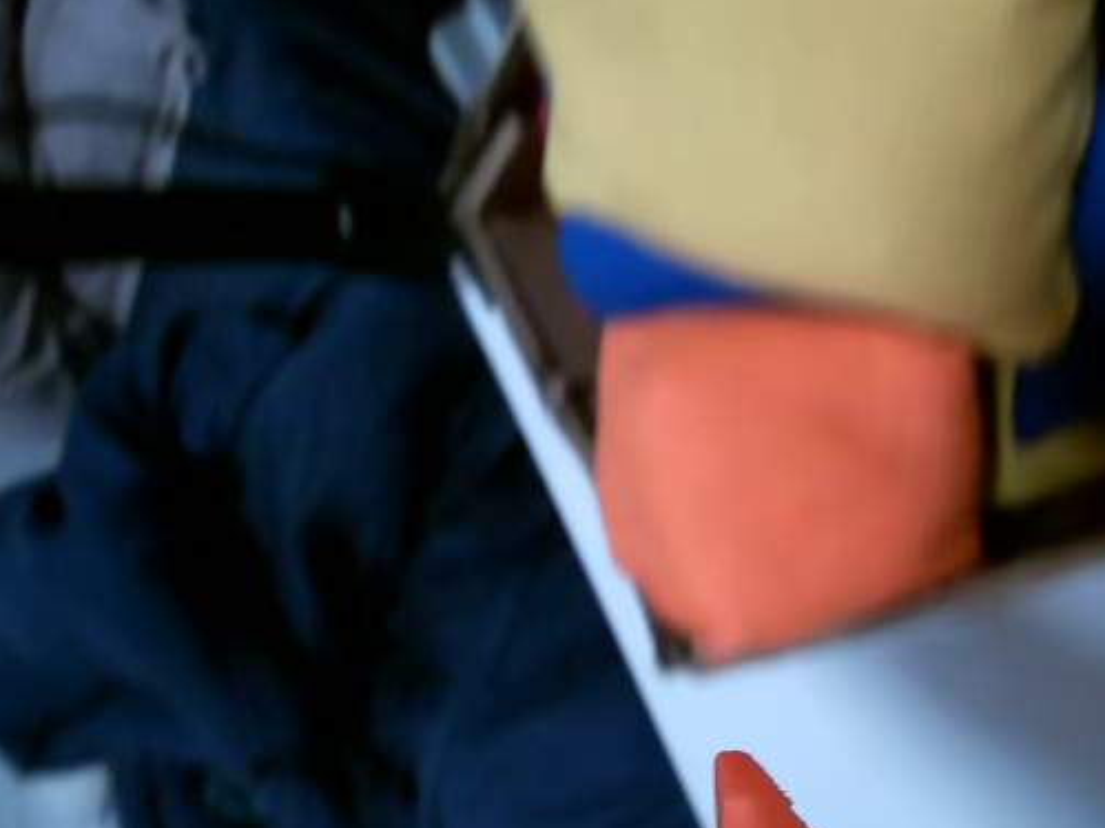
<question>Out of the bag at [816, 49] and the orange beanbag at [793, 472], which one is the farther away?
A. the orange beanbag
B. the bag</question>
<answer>A.</answer>
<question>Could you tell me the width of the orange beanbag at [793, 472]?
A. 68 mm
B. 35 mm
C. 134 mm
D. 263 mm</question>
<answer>A.</answer>
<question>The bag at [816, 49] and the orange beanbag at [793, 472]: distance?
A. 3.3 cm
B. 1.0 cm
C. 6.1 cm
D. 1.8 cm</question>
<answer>C.</answer>
